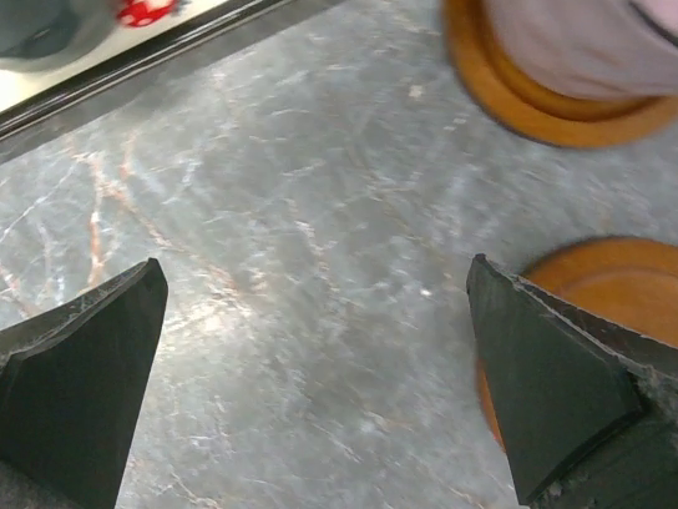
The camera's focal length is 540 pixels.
Checking alignment with the orange-brown coaster at pixel (637, 281): does the arm go left or right?
Answer: Going by the photo, right.
What distance along the pointing axis separates the jaws from the orange-brown coaster at pixel (637, 281)? A rough figure will do.
Answer: 3 cm or so.
